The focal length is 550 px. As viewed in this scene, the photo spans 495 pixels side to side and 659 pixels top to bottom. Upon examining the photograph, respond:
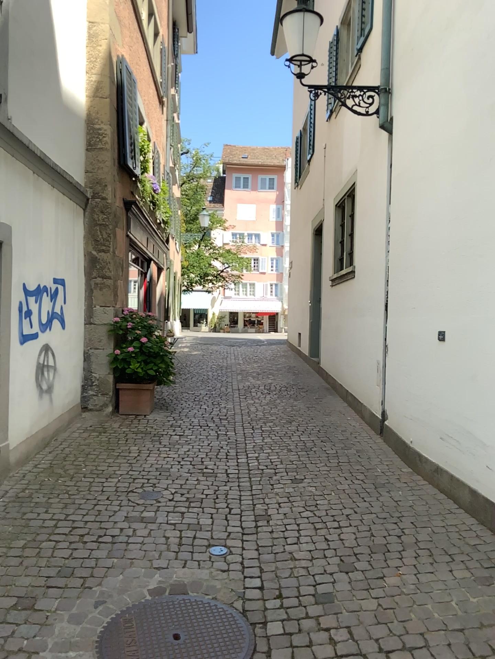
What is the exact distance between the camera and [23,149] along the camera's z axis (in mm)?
4586

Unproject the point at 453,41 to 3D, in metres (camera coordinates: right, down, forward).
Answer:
(1.56, -2.18, 4.18)

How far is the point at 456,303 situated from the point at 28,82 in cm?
408

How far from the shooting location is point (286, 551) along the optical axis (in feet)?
11.0

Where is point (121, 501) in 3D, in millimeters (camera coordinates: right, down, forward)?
(-936, 1284, 4035)

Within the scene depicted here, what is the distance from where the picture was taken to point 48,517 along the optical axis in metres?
3.71

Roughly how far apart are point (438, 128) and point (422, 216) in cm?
71

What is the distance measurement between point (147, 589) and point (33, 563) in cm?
70

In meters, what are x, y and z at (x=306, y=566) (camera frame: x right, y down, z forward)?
(0.34, 1.38, 3.17)

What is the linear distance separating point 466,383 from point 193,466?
7.97 ft

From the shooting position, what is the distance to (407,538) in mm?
3457

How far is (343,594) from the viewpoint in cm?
287

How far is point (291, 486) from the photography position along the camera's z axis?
4.41m

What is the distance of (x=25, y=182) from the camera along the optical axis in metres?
4.77

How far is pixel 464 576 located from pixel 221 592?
132 centimetres

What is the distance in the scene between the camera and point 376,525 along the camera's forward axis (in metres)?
3.66

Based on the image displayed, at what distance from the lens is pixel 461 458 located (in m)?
3.90

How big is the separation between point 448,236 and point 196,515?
280 cm
